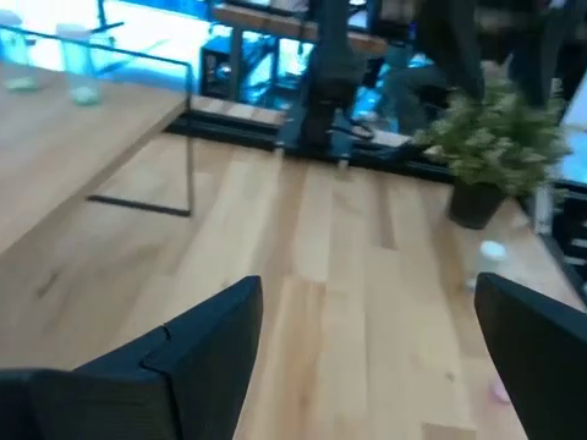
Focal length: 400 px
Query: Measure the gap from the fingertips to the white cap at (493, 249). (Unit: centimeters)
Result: approximately 37.2 cm
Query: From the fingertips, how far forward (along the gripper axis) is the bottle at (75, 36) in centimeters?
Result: approximately 25.7 cm
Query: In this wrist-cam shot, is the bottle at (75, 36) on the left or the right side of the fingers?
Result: left
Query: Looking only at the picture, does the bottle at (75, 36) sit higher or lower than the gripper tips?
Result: higher
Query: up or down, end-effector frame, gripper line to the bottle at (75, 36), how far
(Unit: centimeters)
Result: 9.1 cm up
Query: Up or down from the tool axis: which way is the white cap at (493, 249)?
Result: down
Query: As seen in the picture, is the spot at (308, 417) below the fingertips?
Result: yes
